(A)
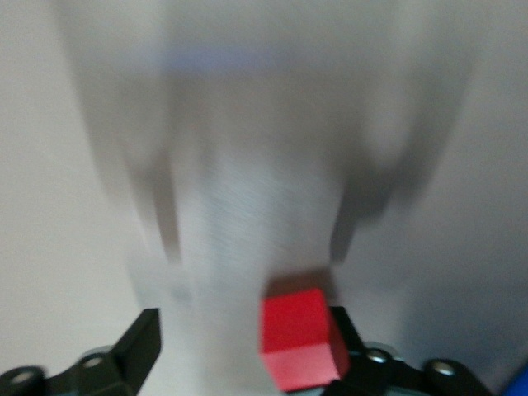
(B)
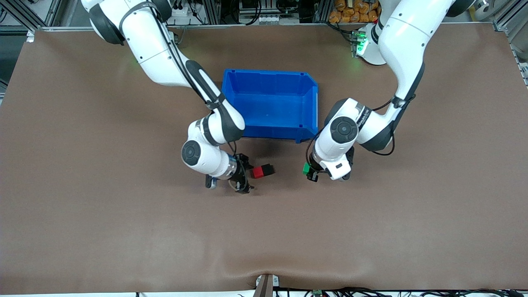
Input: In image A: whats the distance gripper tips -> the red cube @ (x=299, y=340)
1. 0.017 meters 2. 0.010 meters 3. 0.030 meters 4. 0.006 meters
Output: 3
